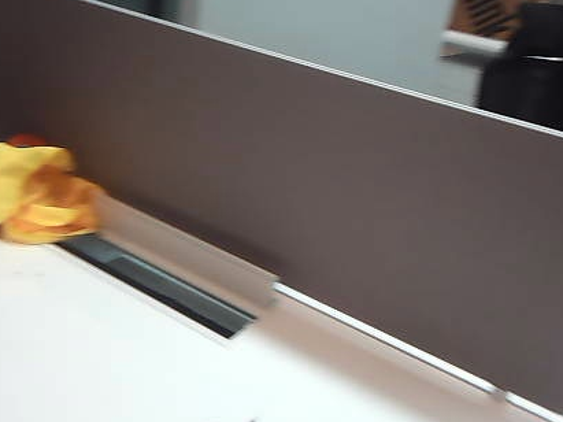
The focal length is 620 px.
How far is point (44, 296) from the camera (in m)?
0.84
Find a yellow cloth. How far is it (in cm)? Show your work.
Position in the image: (26, 193)
Edge pixels: (16, 148), (21, 242)
Apparent size = √((21 - 16)² + (242 - 148)²) = 94 px
True size ≈ 14.1 cm
Depth = focal length × true size / apparent size = 620 × 14.1 / 94 = 93.0 cm
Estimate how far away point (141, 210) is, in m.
1.02
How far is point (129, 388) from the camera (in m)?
0.71
